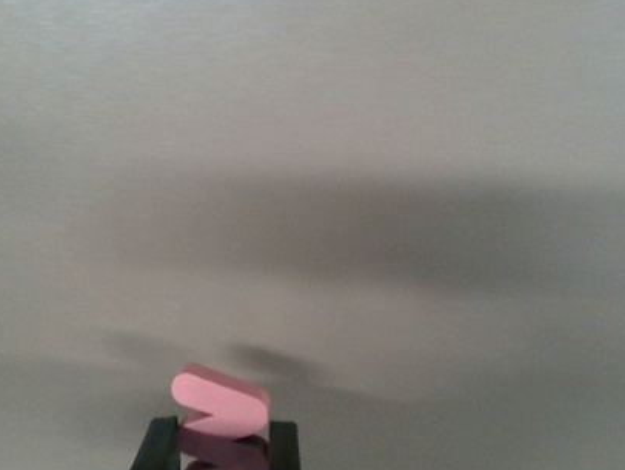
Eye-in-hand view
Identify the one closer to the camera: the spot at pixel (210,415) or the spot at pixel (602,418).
spot at pixel (210,415)
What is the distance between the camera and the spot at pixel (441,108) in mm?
176
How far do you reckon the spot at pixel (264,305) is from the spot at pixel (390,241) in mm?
44
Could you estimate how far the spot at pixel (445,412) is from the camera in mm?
198
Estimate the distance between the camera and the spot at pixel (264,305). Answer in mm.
187
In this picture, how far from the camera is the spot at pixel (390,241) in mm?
184
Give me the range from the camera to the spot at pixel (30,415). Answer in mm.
192
